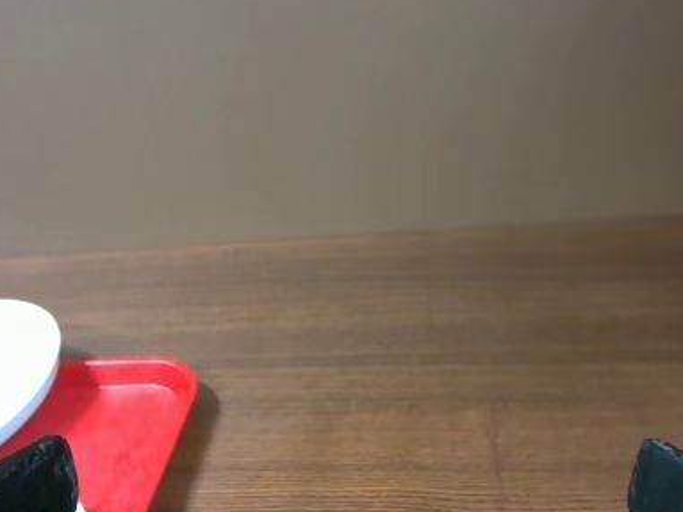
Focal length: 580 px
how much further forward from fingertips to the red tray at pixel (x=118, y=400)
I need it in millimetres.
248 millimetres

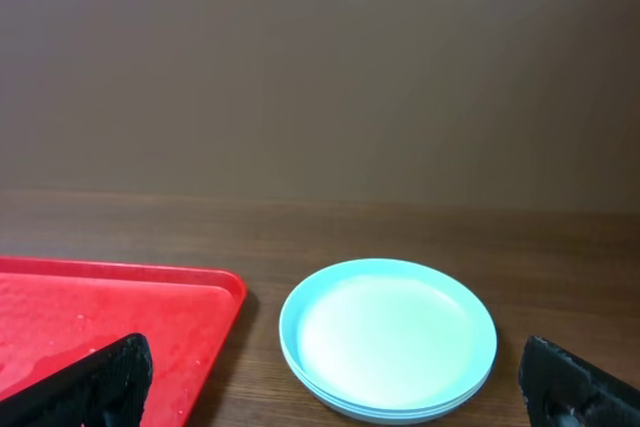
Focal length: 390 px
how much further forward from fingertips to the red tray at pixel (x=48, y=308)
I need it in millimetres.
232 millimetres

